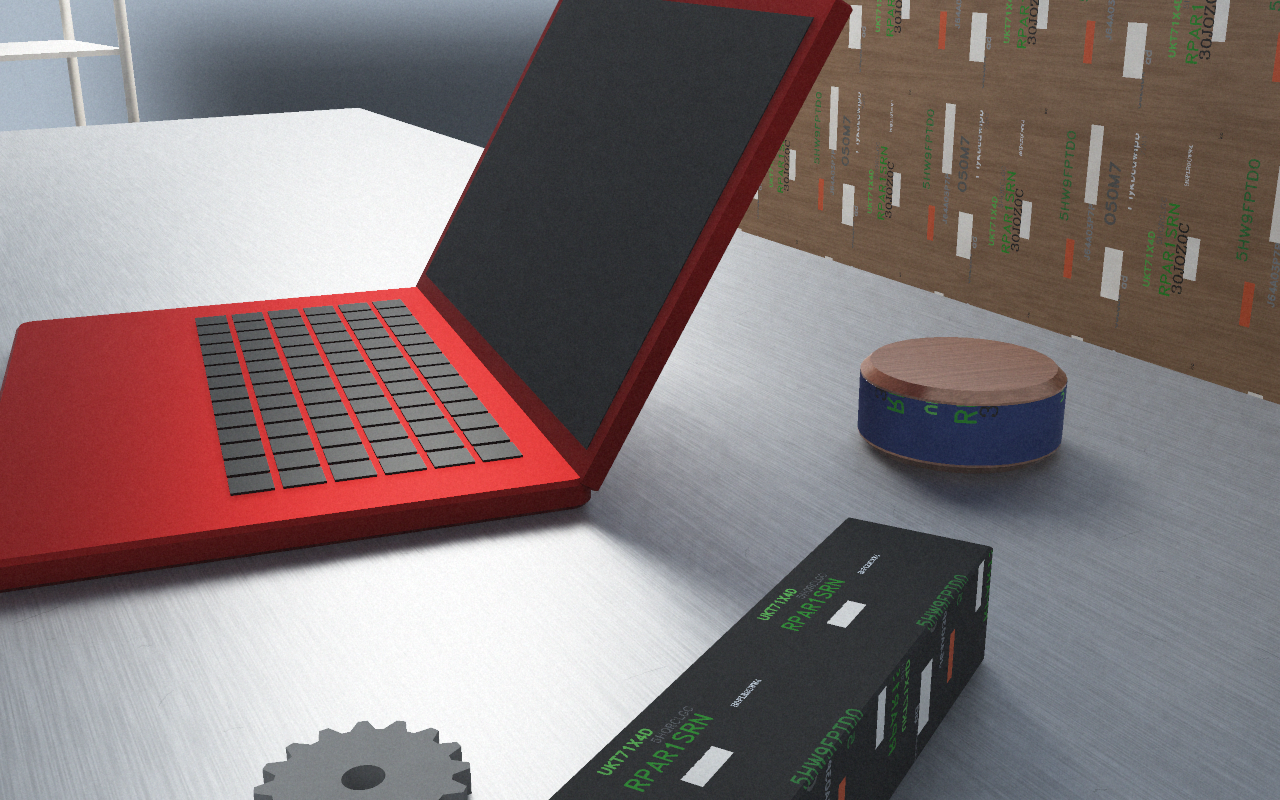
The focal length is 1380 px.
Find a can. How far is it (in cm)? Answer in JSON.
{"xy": [961, 404], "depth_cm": 54.1}
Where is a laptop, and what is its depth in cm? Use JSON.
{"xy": [441, 359], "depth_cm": 66.4}
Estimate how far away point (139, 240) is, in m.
0.995
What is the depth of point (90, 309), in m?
0.810
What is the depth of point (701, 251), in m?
0.508
